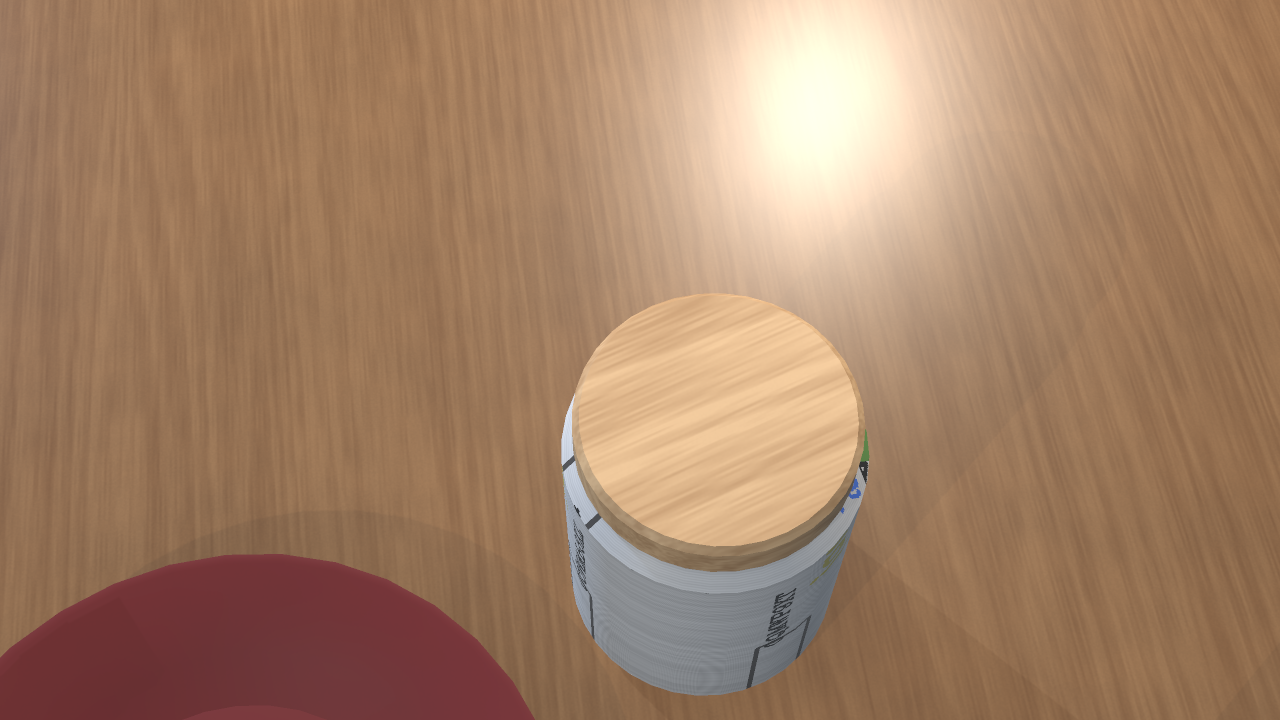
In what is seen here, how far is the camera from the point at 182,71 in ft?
2.08

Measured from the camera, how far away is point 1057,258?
1.946 feet

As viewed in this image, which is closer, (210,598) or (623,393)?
(623,393)

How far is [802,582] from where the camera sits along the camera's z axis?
43.8 centimetres

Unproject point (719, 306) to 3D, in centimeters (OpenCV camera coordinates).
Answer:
(2.2, -1.5, 44.4)

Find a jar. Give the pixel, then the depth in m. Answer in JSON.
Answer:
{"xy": [711, 490], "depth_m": 0.418}

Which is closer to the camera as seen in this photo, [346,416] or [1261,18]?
[346,416]

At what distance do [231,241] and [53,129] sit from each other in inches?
3.59

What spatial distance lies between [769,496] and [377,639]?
155mm

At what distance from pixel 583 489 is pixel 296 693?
137 millimetres

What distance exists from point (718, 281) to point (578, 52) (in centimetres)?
12.0

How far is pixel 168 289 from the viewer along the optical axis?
584 millimetres

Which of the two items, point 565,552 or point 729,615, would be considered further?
point 565,552

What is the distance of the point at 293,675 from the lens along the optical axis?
1.663ft

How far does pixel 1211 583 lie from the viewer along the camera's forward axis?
1.745ft

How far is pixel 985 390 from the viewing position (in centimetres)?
56.6

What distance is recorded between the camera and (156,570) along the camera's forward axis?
0.51 meters

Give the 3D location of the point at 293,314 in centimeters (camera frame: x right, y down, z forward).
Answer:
(-12.6, -1.7, 57.9)
